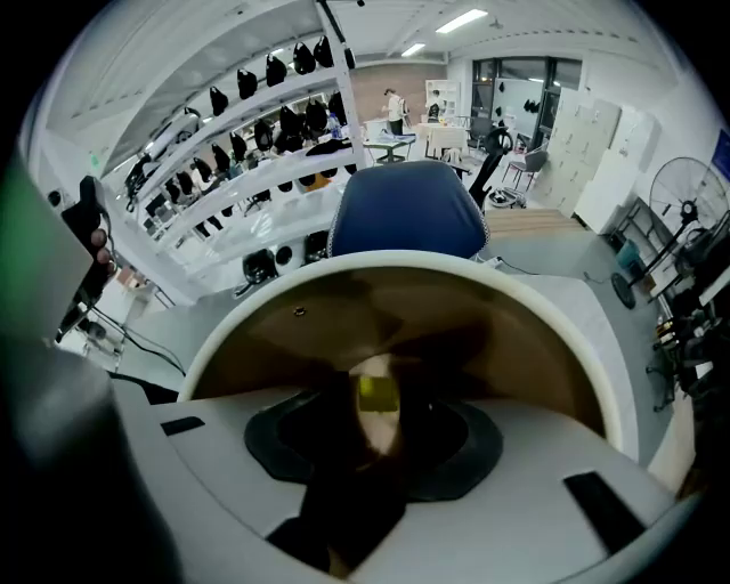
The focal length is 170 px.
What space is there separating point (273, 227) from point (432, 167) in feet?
4.120

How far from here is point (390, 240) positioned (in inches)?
18.37

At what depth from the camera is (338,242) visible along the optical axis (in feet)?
1.506

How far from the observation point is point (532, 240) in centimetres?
130.2

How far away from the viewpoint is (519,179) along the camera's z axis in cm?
221.9

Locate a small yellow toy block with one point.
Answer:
[376, 394]

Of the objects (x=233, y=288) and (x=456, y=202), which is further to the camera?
(x=233, y=288)

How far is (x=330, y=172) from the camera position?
127.7 cm

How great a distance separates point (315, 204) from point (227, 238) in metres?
0.934

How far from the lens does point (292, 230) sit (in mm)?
1097

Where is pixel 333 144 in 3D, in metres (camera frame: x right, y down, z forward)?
(-0.238, -0.858, 0.819)

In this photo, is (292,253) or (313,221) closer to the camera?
(313,221)

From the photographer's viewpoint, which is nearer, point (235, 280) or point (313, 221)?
point (313, 221)

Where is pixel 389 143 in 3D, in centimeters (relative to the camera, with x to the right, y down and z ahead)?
(22.5, -217.9, 208.7)

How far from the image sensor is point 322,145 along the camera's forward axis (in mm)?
831

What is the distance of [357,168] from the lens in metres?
0.808

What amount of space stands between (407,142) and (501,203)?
162.3 centimetres

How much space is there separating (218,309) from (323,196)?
1423mm
